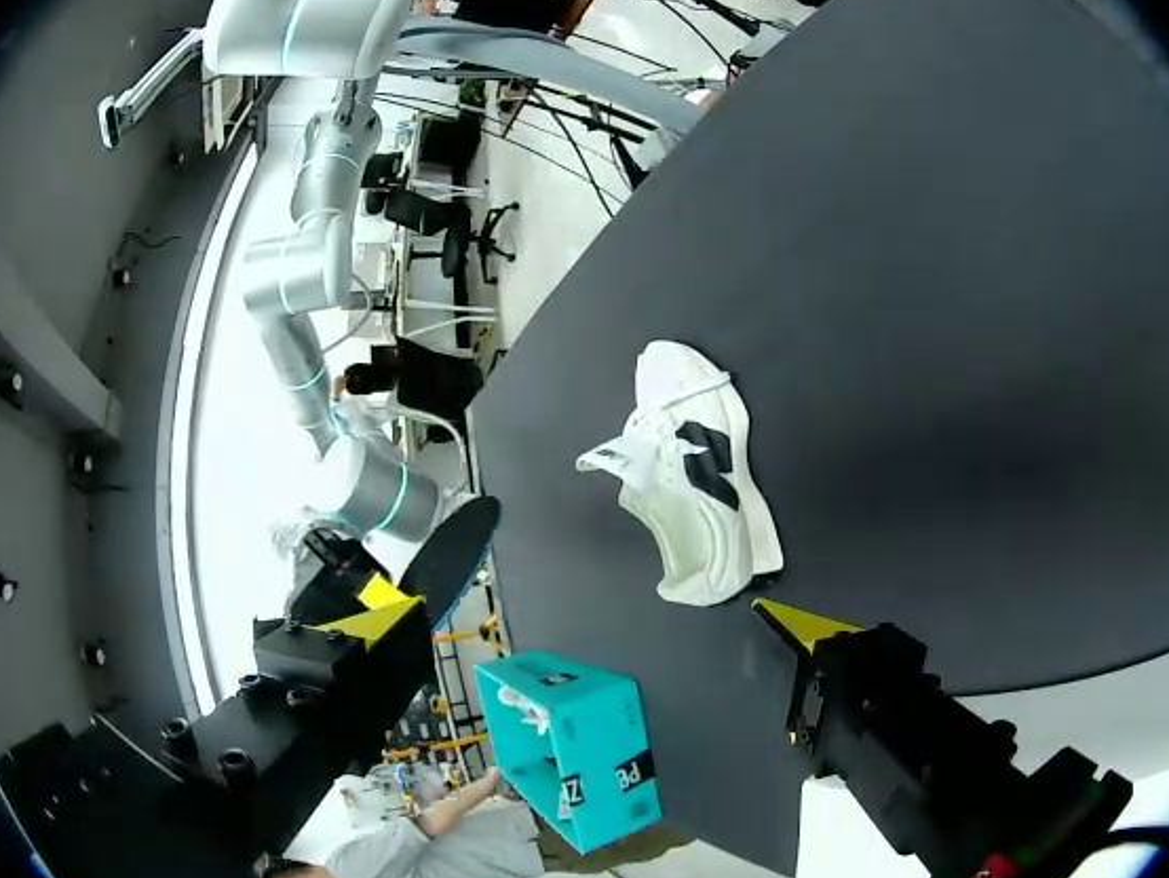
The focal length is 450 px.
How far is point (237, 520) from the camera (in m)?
2.545
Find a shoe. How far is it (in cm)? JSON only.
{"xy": [676, 459], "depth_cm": 40.9}
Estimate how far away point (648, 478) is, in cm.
39.4
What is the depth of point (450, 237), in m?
2.864
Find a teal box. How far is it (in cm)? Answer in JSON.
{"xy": [583, 775], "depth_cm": 52.1}
